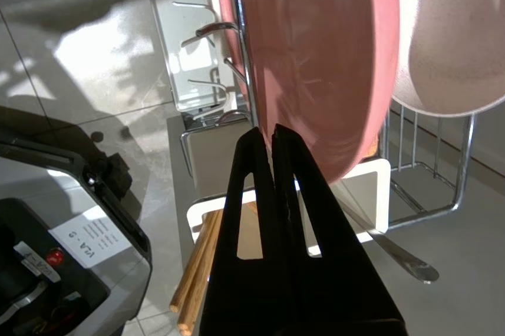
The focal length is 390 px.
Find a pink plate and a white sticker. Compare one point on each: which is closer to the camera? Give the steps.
Pink plate: pixel (342, 62), depth ≈ 16.6 cm
White sticker: pixel (88, 234), depth ≈ 64.7 cm
Comparison: 16.6 < 64.7
Closer to the camera: pink plate
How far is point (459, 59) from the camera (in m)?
0.26
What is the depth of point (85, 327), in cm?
74.8
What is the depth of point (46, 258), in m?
0.65
